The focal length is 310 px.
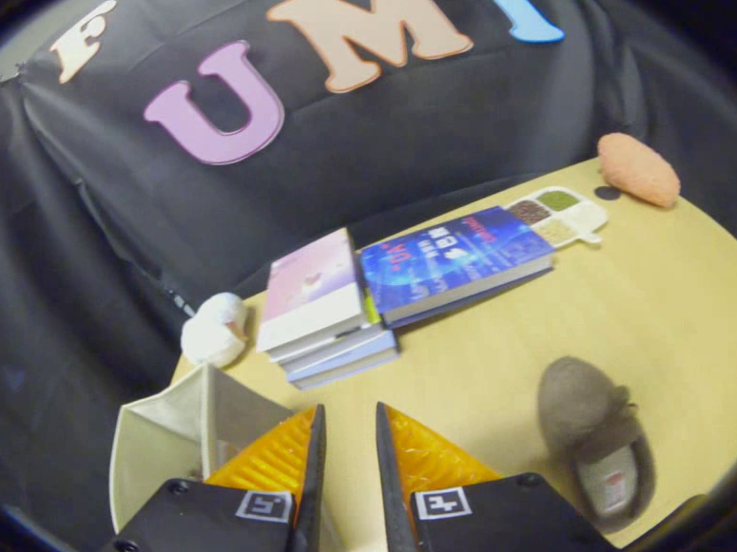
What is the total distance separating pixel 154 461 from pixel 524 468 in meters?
0.465

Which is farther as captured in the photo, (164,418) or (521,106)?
(521,106)

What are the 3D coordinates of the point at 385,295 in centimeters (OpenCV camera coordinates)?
(2.3, 2.9, 42.2)

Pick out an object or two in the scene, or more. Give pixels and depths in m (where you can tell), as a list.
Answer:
- pale wooden table (689, 318)
- cream fabric storage box (166, 442): 0.323 m

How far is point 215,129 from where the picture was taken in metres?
0.580

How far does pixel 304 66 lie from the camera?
1.650 ft

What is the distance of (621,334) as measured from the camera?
0.935ft

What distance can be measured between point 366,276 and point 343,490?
0.342m

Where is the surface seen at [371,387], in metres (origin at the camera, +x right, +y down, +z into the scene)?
(0.005, 0.172, 0.397)

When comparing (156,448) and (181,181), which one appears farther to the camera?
(181,181)

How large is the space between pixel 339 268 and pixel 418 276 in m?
0.122

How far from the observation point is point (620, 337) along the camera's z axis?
283 mm

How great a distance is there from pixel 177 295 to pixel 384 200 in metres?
0.697

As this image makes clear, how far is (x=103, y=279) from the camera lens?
2.045 ft

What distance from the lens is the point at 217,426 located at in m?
0.226

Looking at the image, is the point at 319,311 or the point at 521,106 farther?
the point at 521,106

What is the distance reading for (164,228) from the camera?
71.2 centimetres

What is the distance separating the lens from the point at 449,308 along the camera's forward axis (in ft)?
1.368
